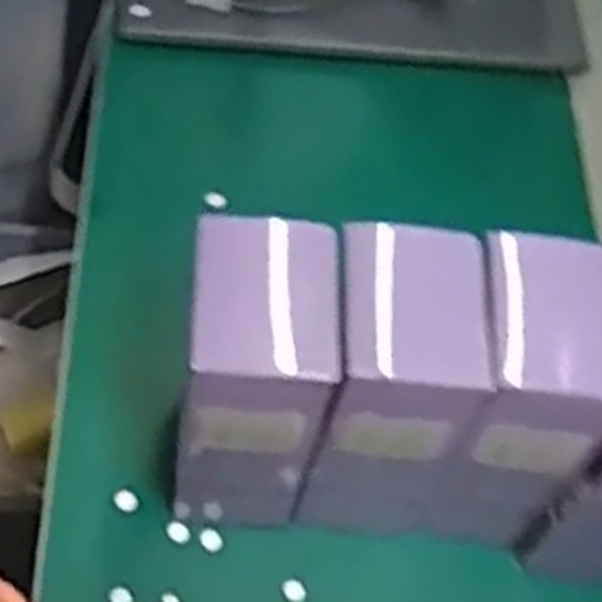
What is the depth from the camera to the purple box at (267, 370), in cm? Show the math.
Edges: (277, 218), (248, 524)
Physical size across the view ≈ 15.8 cm
Size in pixels = √((277 − 248)² + (524 − 218)²) = 307 px
Focal length ≈ 1180 px
Depth = focal length × physical size ÷ size in pixels = 1180 × 15.8 ÷ 307 = 60.7 cm
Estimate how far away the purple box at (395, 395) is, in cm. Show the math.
Edges: (431, 227), (382, 532)
Physical size across the view ≈ 16.1 cm
Size in pixels = √((431 − 382)² + (532 − 227)²) = 309 px
Depth = focal length × physical size ÷ size in pixels = 1180 × 16.1 ÷ 309 = 61.5 cm
